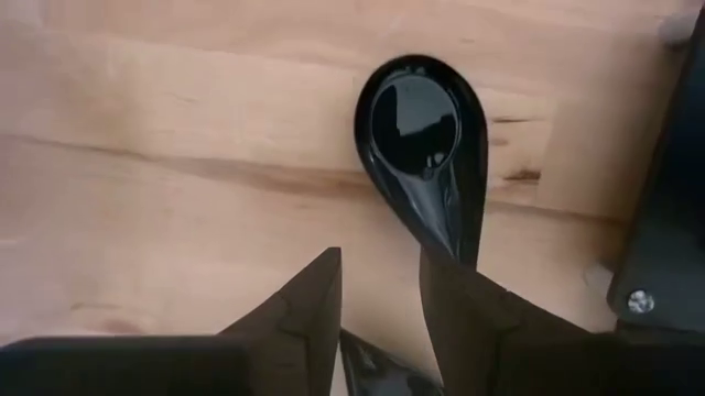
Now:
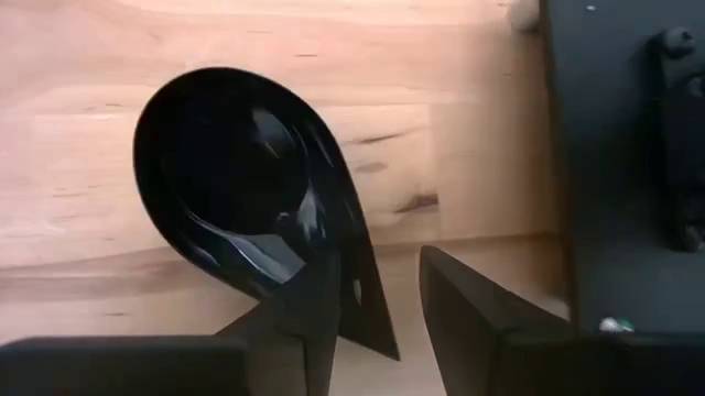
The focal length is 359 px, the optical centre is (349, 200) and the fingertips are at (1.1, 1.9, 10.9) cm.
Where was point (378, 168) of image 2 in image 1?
[500, 143]
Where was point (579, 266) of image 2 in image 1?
[632, 253]
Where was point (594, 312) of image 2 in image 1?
[631, 286]
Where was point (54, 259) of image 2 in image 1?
[266, 161]
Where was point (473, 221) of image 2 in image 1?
[561, 198]
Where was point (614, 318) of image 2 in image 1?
[644, 292]
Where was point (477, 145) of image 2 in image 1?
[587, 142]
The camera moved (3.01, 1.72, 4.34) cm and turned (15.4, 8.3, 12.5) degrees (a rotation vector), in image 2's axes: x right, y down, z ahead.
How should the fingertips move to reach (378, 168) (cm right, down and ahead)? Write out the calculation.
Match in image 1: (500, 143)
Lens distortion: small
Corrected for the turn = (500, 143) rotated by (-15.4, -8.3, -12.5) degrees = (436, 216)
Parallax in x = 436 - 378 = 58 px
Pixels from centre = 436 - 349 = 87 px
Depth = (focal length * move right - pixels from centre * move ahead) / parallax = (359 * 3.01 - 87 * 4.34) / 58 = (1080.59 - 377.58) / 58 = 703.01 / 58 = 12.1 cm
Right of the camera = (x - centre x) * depth / focal length = (378 - 349) * 12.1 / 359 = 1.0 cm
Down from the camera = (y - centre y) * depth / focal length = (168 - 200) * 12.1 / 359 = -1.1 cm
From the fingertips = (right, down, depth) - fingertips = (1.0, -1.1, 12.1) - (1.1, 1.9, 10.9) = (-0.1, -3.0, 1.2) cm
Between the fingers? no
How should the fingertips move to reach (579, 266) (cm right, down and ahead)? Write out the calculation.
Match in image 1: (632, 253)
Lens distortion: small, but the point shifts too little to triangulate reliably
Depth ≈ 9.7 cm
Right of the camera = (x - centre x) * depth / focal length = (579 - 349) * 9.7 / 359 = 6.2 cm
Down from the camera = (y - centre y) * depth / focal length = (266 - 200) * 9.7 / 359 = 1.8 cm
From the fingertips = (right, down, depth) - fingertips = (6.2, 1.8, 9.7) - (1.1, 1.9, 10.9) = (5.1, -0.1, -1.2) cm
Between the fingers? no
